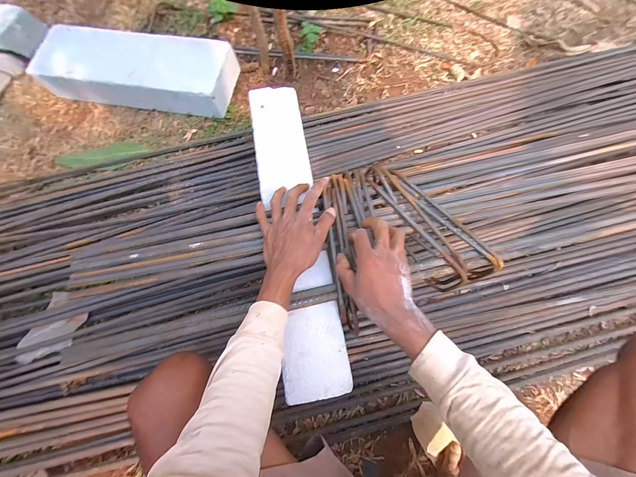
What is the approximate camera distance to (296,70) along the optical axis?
36.94 inches

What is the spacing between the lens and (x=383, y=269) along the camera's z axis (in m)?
0.357

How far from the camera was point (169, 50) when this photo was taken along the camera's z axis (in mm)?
841

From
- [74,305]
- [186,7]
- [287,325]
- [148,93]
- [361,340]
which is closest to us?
[287,325]

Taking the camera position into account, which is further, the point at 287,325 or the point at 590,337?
the point at 590,337

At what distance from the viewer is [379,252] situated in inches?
14.39

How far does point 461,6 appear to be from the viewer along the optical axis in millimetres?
1008

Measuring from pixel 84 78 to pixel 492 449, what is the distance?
1.267 metres

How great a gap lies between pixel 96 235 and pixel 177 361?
0.604 m

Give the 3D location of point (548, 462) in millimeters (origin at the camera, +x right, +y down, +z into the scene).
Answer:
(208, 202, 243)

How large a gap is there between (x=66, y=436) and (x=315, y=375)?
2.095 feet

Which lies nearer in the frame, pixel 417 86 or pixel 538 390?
pixel 538 390

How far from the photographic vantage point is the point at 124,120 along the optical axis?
2.917ft

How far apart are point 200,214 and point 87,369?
17.13 inches

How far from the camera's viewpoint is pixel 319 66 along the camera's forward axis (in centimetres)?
94.0

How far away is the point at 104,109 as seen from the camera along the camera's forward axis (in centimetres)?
90.0

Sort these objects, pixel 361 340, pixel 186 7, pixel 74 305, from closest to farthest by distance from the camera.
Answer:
pixel 361 340 → pixel 74 305 → pixel 186 7

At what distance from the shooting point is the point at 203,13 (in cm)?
100.2

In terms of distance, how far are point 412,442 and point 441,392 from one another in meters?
0.394

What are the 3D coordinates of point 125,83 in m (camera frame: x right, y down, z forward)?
(-0.584, -0.472, 0.819)

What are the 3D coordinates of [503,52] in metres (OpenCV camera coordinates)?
(0.631, -0.631, 0.915)

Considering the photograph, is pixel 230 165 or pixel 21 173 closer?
pixel 230 165

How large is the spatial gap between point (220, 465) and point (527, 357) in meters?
0.682
